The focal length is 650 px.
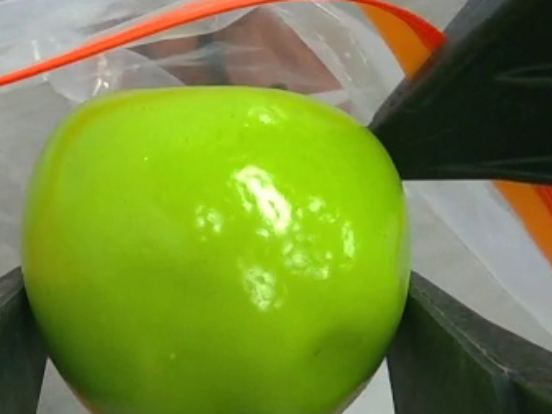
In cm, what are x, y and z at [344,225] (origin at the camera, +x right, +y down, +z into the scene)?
(1.1, 0.3, 10.5)

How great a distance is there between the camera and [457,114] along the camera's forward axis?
13.4 cm

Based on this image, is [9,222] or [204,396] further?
[9,222]

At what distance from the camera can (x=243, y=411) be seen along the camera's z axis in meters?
0.104

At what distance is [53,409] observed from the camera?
0.307m

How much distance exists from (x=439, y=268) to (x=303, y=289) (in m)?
0.354

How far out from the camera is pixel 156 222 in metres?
0.098

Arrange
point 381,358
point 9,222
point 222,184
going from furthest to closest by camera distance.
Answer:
1. point 9,222
2. point 381,358
3. point 222,184

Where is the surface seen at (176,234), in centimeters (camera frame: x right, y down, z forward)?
(-1.5, 0.4, 9.7)

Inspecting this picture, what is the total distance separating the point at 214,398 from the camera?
102 mm

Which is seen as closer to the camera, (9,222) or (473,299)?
(9,222)

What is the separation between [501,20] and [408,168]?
4.1cm

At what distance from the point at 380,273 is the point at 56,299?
5.4cm

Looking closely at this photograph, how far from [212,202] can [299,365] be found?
0.030 m

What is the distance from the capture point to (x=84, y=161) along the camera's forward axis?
10.3 centimetres

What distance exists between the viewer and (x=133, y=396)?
10.4 centimetres

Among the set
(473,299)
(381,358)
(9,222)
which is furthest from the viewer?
(473,299)

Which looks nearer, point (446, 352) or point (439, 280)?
point (446, 352)

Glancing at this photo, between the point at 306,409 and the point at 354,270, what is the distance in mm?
25

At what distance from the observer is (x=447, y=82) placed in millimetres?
130

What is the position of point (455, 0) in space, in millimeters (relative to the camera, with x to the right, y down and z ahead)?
(183, -210, 672)

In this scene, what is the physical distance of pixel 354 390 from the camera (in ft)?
0.381

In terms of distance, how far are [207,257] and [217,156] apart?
16 mm
